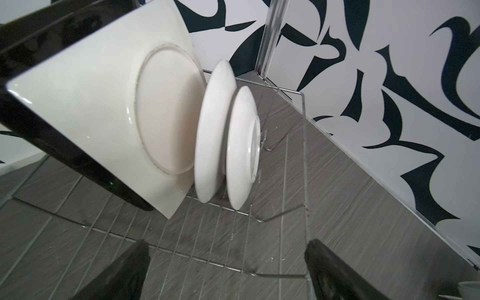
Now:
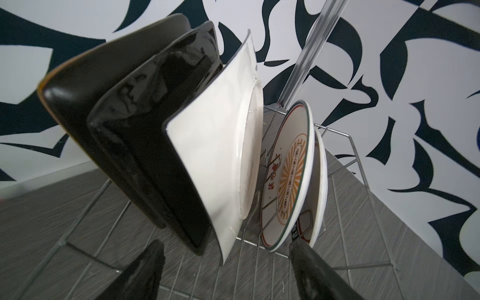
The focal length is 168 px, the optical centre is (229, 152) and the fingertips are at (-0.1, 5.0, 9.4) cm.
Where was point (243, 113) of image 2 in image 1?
[133, 75]
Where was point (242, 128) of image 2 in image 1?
[131, 89]
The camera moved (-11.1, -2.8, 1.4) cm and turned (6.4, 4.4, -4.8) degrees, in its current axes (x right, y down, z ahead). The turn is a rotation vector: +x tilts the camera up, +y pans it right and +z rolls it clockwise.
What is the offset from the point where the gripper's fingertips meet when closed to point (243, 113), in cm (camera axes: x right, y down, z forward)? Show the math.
In image 1: (133, 75)
Lens distortion: small
Without the rotation = (133, 75) rotated by (-6.4, -4.4, 4.8) degrees = (126, 86)
Shift in x = 126 - 243 = -117 px
Pixels from centre = 126 - 229 = -103 px
Depth = (focal length * move right - pixels from centre * move ahead) / shift = (168 * (-11.1) - (-103) * 1.4) / (-117) = (-1864.8 - (-144.2)) / (-117) = -1720.6 / (-117) = 14.7 cm
Right of the camera: about 1.2 cm
Down from the camera: about -3.1 cm
From the fingertips = (right, down, depth) - fingertips = (1.2, -3.1, 14.7) - (-0.1, 5.0, 9.4) = (1.3, -8.1, 5.3) cm
Between the fingers? no
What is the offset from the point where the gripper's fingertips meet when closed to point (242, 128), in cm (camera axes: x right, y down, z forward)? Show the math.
In image 1: (131, 89)
Lens distortion: small
Without the rotation = (131, 89) rotated by (-6.4, -4.4, 4.8) degrees = (122, 99)
Shift in x = 122 - 242 = -120 px
Pixels from centre = 122 - 229 = -107 px
Depth = (focal length * move right - pixels from centre * move ahead) / shift = (168 * (-11.1) - (-107) * 1.4) / (-120) = (-1864.8 - (-149.8)) / (-120) = -1715 / (-120) = 14.3 cm
Right of the camera = (x - centre x) * depth / focal length = (242 - 229) * 14.3 / 168 = 1.1 cm
Down from the camera = (y - centre y) * depth / focal length = (128 - 152) * 14.3 / 168 = -2.0 cm
From the fingertips = (right, down, depth) - fingertips = (1.1, -2.0, 14.3) - (-0.1, 5.0, 9.4) = (1.2, -7.0, 4.9) cm
Between the fingers? no
